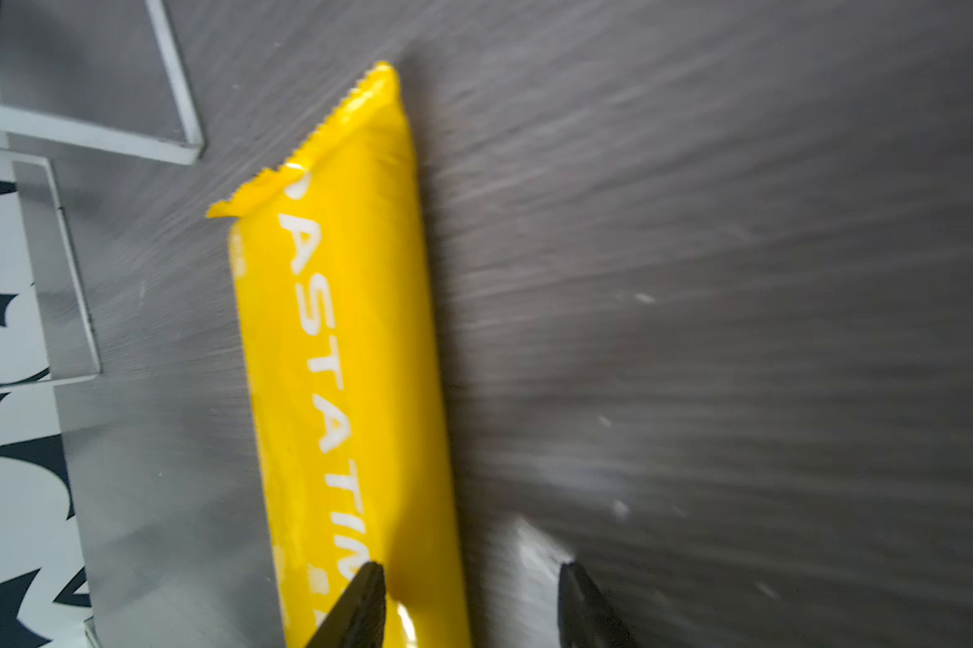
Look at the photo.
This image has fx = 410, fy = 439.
In the end effector's frame, what is the left/right and up/down move toward the top yellow pack? Use a full sentence.
Aiming the tool tip at the top yellow pack without moving forward requires 3.4 cm left and 6.6 cm up.
2.6 cm forward along the gripper axis — would that still leave it short of the top yellow pack? Reply YES or NO.
YES
